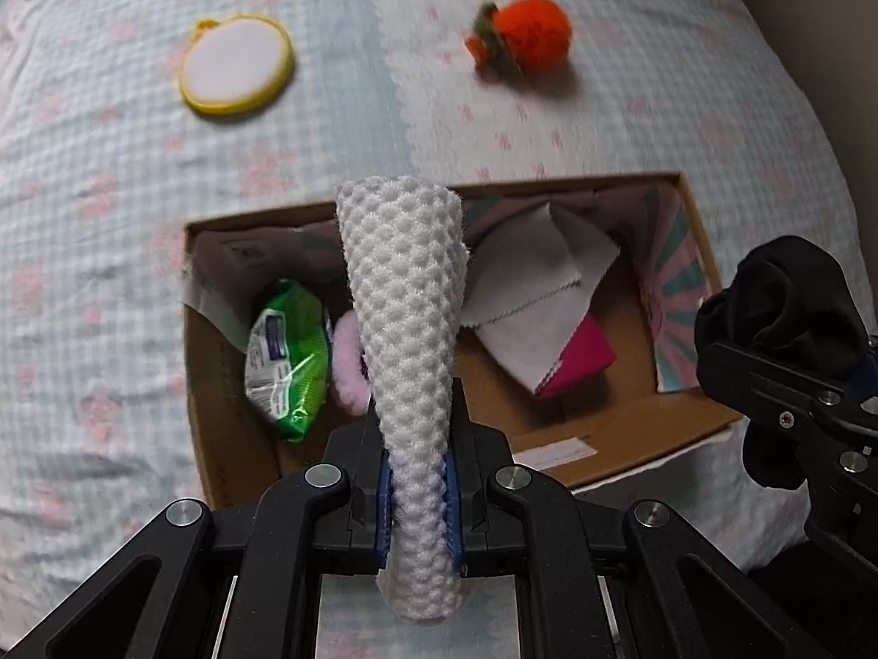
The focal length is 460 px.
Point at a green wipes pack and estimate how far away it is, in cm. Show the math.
Position in the image: (289, 351)
Edge pixels: (281, 435), (295, 280)
Apparent size = √((295 - 281)² + (435 - 280)²) = 156 px
Actual size ≈ 9.0 cm
Distance = focal length · actual size / apparent size = 460 · 9.0 / 156 = 26.5 cm
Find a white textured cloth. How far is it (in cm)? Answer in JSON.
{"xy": [399, 225], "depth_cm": 8.5}
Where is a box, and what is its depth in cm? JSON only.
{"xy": [644, 408], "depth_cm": 28.0}
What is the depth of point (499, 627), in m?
0.26
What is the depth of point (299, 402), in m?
0.24
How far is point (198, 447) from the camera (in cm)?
19.9
